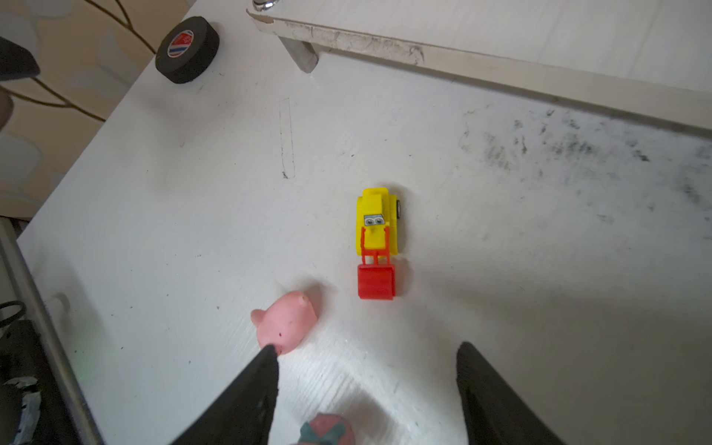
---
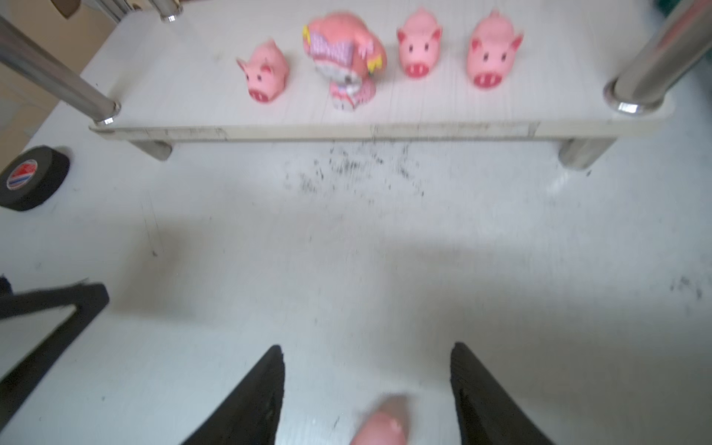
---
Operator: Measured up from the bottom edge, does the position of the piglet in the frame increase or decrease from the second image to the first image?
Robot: decrease
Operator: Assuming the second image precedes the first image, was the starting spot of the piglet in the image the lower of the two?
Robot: no
